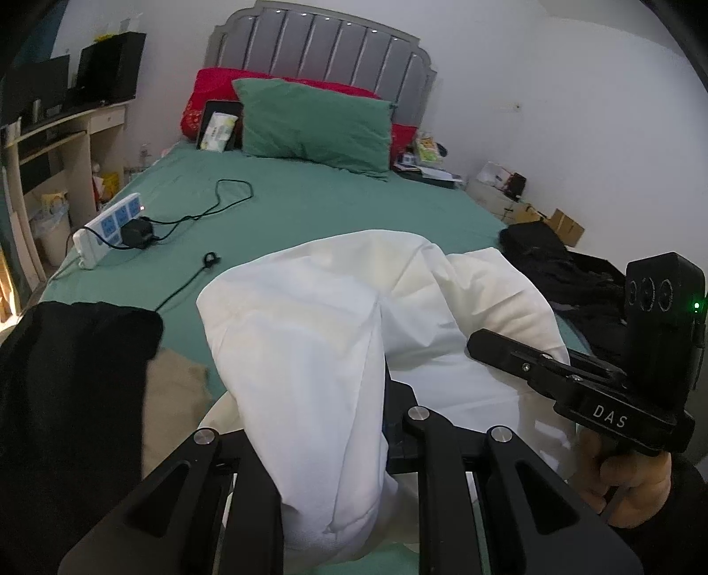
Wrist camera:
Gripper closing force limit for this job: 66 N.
Query: Who's farther from the camera here, the red pillow near 213,88 or pixel 232,370?
Result: the red pillow near 213,88
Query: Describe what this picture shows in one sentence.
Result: A black gripper holds up a bunched white cloth over a bed in a bedroom, with a hand holding a second black device marked DAS on the right.
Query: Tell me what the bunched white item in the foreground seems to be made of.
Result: It seems to be made of fabric.
Query: Depth to pixel 540,145, please. Give it in millimetres.
Result: 1729 millimeters
Query: I need to know if the green pillow near 318,124 is closer than 1800 millimeters to the camera. True or false?
Result: true
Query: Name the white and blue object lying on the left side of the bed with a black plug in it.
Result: It is a power strip.
Query: Given the green bed sheet near 336,208 and the large white garment near 318,319, return the one closer to the camera.
Result: the large white garment
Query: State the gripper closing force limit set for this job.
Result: The gripper closing force limit is 66 N.
